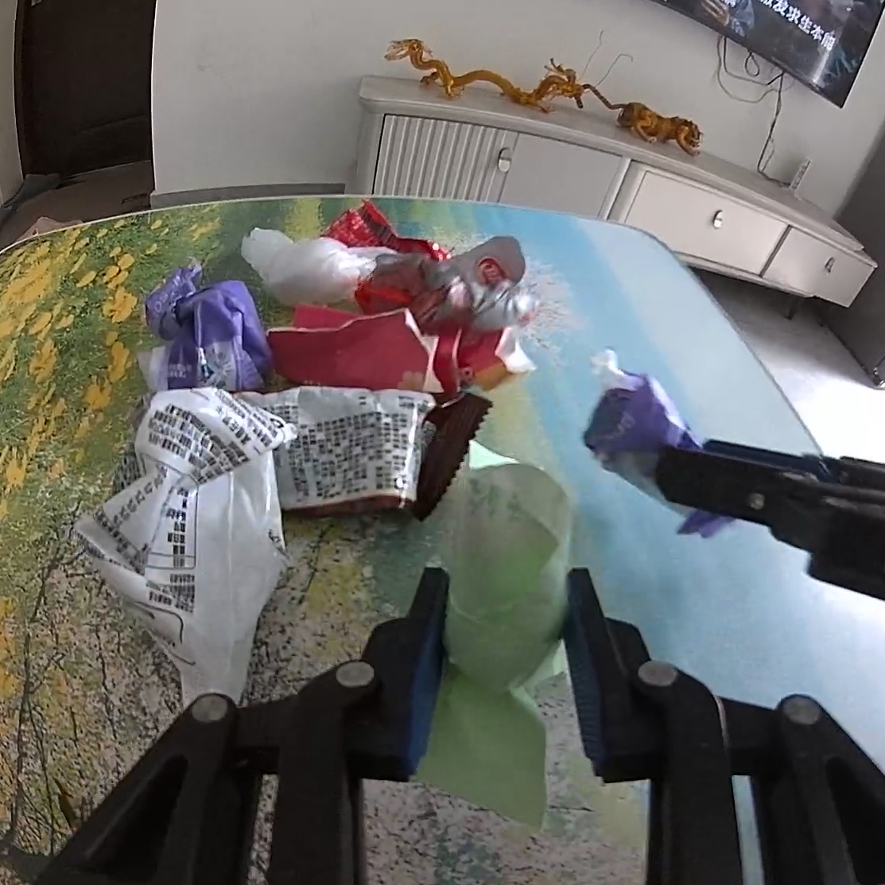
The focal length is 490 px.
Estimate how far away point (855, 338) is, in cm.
156.0
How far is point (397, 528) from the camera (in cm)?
16.5
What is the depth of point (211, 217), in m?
0.262
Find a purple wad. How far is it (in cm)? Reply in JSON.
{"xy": [634, 418], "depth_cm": 15.8}
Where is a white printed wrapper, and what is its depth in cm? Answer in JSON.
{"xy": [188, 544], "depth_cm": 10.4}
